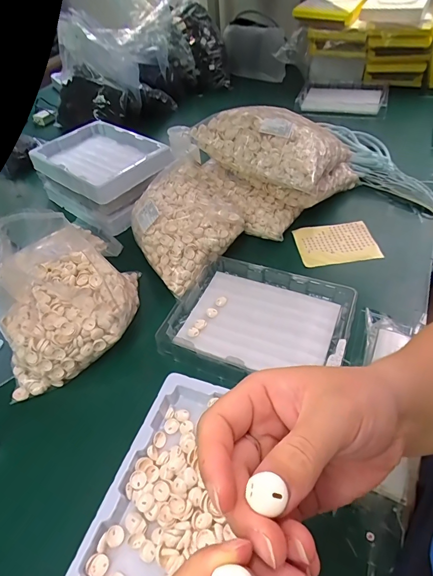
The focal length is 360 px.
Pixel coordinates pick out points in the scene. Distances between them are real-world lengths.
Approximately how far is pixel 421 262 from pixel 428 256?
0.067 feet

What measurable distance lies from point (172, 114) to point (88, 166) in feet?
1.598

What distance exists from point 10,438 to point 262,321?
332 mm

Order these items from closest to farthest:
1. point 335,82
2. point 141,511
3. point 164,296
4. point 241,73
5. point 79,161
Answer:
point 141,511, point 164,296, point 79,161, point 335,82, point 241,73

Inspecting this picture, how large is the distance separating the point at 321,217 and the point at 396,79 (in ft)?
2.293

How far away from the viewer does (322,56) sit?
1.155 metres

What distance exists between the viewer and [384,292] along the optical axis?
1.665ft

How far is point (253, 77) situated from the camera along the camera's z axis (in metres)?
1.327

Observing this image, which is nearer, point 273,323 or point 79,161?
point 273,323

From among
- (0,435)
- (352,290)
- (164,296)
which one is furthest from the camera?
(164,296)

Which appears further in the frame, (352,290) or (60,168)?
(60,168)

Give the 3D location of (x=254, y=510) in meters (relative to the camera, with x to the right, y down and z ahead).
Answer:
(0.014, 0.085, 0.136)

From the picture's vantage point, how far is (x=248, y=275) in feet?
1.751

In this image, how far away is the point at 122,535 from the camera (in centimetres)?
32.1

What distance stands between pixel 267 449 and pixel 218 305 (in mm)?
328

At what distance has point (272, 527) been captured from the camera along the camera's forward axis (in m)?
0.132

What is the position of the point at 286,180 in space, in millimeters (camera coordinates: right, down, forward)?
(105, -162, 535)

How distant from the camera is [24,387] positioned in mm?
440

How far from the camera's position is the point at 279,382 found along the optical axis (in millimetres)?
185

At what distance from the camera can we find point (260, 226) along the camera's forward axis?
59.3 cm

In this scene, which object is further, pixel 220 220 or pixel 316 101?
pixel 316 101

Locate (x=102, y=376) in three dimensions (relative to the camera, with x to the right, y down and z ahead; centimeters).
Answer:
(-15.2, 11.8, 47.6)

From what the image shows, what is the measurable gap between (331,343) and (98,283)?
308mm
